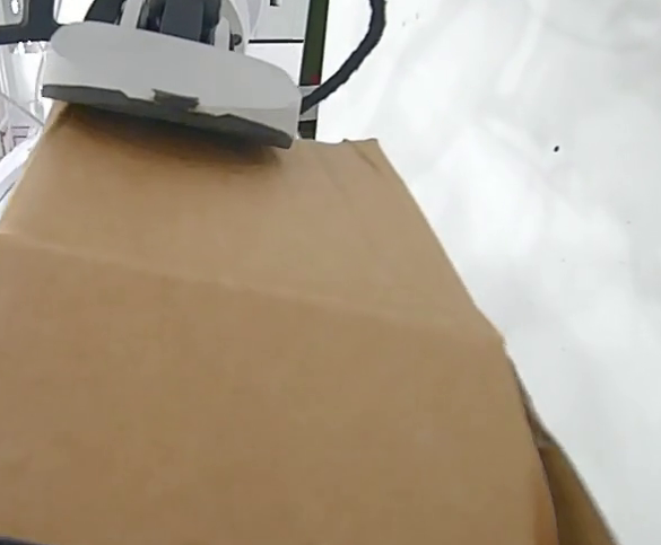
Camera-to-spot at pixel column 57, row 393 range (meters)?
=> 0.061 m.
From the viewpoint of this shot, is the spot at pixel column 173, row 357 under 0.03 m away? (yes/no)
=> No.
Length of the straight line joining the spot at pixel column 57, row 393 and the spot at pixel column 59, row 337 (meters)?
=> 0.007 m.
